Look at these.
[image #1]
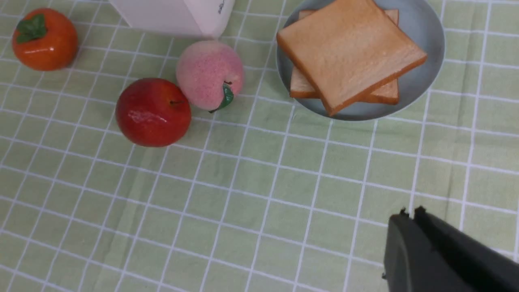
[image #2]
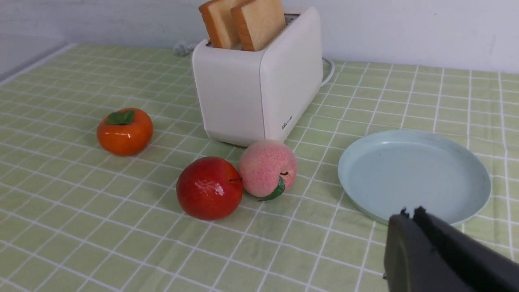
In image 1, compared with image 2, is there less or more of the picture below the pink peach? More
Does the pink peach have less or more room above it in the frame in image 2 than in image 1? More
